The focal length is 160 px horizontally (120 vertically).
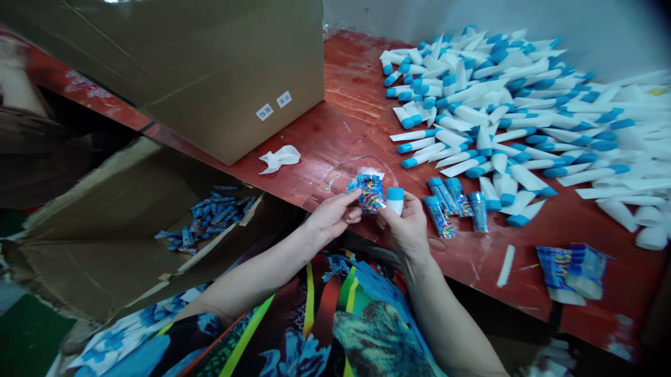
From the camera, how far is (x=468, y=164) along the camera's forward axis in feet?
1.29

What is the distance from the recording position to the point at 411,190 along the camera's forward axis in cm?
38.5

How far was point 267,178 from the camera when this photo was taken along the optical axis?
15.92 inches

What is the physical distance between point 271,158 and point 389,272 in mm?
446

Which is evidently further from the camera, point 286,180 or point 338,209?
point 286,180

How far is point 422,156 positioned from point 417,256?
0.30 m

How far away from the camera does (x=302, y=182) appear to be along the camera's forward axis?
1.299 ft

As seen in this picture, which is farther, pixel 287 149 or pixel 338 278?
pixel 287 149

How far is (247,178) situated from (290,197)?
13.3 centimetres

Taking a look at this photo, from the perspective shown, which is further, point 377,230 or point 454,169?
point 454,169

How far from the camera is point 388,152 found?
0.43m

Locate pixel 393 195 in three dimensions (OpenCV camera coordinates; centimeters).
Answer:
(11.1, 1.6, 27.9)

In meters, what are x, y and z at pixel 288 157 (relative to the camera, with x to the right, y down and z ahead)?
(-0.095, -0.098, 0.395)

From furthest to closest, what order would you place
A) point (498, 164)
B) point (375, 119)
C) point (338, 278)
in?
point (375, 119)
point (498, 164)
point (338, 278)

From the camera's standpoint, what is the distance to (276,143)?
442 mm

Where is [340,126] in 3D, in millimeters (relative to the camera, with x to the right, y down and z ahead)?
(36, -233, 465)

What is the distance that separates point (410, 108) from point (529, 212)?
0.44 meters

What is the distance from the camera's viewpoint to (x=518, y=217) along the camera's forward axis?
343mm

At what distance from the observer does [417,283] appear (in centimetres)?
25.6

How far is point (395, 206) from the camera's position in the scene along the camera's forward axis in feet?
0.93

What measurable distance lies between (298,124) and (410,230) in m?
0.44

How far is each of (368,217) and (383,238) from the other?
64mm

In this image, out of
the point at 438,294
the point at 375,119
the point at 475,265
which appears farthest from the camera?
the point at 375,119
